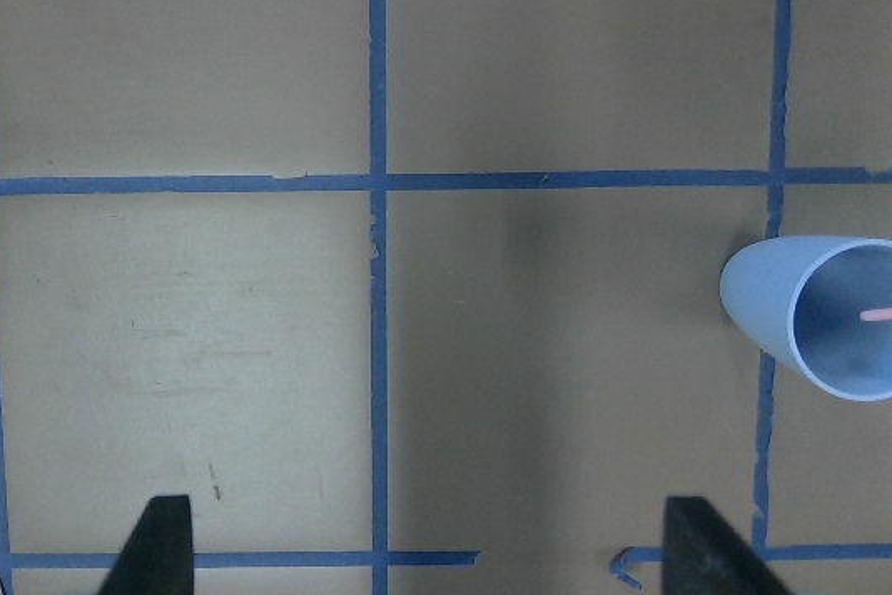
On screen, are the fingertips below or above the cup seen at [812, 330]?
In the shot, the fingertips are below the cup seen at [812, 330].
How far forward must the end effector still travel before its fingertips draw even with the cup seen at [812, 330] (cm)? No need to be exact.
The cup seen at [812, 330] is 30 centimetres ahead.
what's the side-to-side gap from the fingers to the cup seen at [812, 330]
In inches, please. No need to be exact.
Approximately 10 inches right.
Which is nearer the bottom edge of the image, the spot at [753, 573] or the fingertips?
The spot at [753, 573] is closer to the bottom edge than the fingertips.
